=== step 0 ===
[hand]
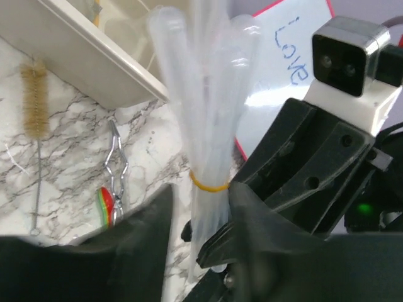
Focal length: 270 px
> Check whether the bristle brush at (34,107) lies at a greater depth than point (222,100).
Yes
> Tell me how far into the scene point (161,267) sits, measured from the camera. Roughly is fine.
Roughly 11 centimetres
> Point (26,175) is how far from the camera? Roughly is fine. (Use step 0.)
Roughly 32 centimetres
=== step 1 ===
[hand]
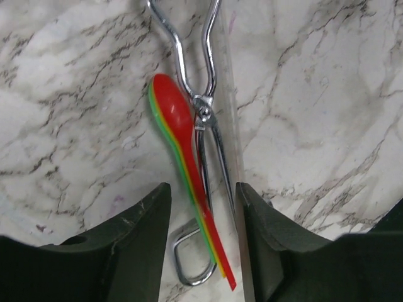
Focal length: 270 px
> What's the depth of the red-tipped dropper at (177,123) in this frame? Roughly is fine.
Roughly 14 centimetres
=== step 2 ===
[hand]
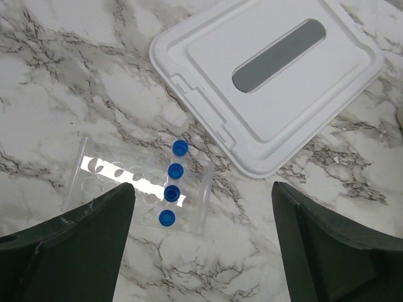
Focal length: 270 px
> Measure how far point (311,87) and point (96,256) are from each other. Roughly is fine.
Roughly 33 centimetres
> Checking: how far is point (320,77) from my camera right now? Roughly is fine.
Roughly 35 centimetres
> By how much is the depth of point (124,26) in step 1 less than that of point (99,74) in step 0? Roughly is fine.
19 centimetres
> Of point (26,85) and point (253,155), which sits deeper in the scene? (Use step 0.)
Point (26,85)
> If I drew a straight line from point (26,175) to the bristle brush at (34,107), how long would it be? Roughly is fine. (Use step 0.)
Roughly 8 centimetres
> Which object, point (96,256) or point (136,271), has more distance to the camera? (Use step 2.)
Point (136,271)
